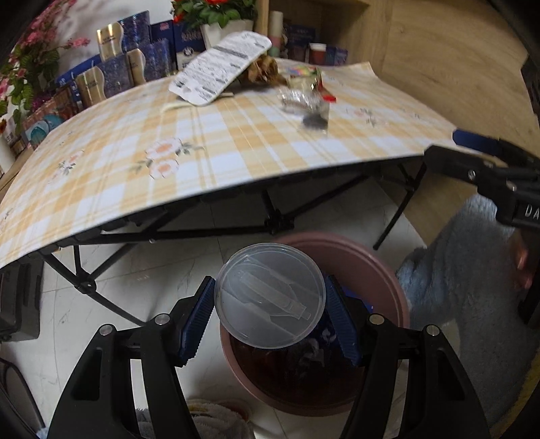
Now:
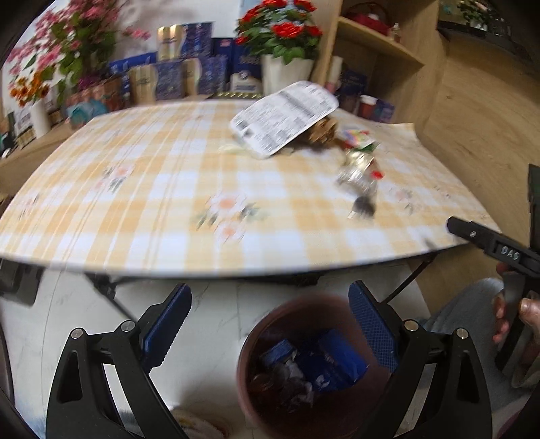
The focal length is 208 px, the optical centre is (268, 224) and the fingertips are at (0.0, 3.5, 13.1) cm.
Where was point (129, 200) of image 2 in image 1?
[77, 177]
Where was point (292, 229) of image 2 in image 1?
[230, 152]
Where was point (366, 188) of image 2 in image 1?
[313, 105]
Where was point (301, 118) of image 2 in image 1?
[236, 62]
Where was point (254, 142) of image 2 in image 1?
[193, 95]
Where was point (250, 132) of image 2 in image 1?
[188, 87]
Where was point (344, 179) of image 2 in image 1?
[286, 100]
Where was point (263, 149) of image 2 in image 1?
[201, 98]
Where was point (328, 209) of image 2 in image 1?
[271, 129]
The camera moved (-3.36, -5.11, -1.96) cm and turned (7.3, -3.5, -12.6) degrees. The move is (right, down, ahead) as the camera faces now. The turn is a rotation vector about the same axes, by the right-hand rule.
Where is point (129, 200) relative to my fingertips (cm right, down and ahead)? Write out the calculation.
Same point in image 1: (77, 177)
Lens distortion: too large to triangulate
Depth ≈ 20.0 cm
Right of the camera ≈ -16.1 cm
Down from the camera ≈ -2.8 cm
From the fingertips = (right, down, depth) - fingertips = (-16.1, -2.8, 20.0) - (0.0, 3.5, 13.1) = (-16.1, -6.3, 6.9) cm
Would the fingertips close on that exact spot? no
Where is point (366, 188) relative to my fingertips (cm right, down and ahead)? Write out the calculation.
Same point in image 1: (313, 105)
Lens distortion: too large to triangulate
Depth ≈ 25.9 cm
Right of the camera ≈ 13.4 cm
Down from the camera ≈ -4.9 cm
From the fingertips = (right, down, depth) - fingertips = (13.4, -4.9, 25.9) - (0.0, 3.5, 13.1) = (13.4, -8.4, 12.8) cm
Would the fingertips close on that exact spot? no
